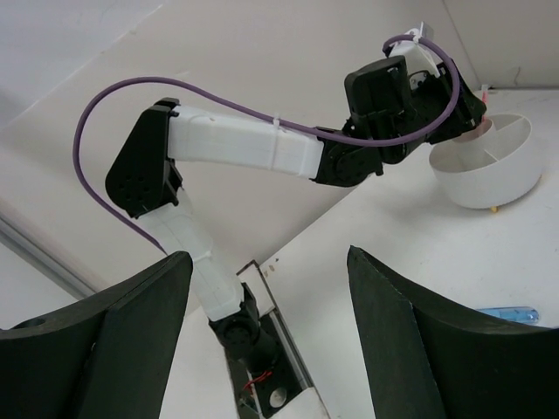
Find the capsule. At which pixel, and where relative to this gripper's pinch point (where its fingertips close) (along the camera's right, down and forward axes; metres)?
(508, 312), offset (0.272, 0.099, 0.250)

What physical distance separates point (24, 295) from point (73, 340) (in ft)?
2.659

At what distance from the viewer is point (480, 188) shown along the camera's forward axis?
20.16 inches

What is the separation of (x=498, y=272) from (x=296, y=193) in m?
0.474

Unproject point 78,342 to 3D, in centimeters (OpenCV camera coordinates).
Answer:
(-4.0, 2.6, 6.7)

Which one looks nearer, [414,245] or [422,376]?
[422,376]

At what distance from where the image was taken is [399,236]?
2.062 ft

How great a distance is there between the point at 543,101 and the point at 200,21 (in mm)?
689

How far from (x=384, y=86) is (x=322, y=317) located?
382 mm

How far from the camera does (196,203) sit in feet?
2.534

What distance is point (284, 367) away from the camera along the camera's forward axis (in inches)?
21.85

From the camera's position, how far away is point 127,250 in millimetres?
758

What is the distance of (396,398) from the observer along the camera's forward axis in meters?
0.089

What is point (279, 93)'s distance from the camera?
752mm

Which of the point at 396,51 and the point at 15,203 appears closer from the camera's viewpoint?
the point at 396,51

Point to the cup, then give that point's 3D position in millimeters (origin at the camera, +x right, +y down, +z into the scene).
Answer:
[485, 175], at (294, -53, 492)

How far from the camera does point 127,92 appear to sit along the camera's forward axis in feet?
2.150

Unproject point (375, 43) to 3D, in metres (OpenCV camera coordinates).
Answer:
(0.214, -0.385, 0.781)

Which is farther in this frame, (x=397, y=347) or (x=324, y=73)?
(x=324, y=73)
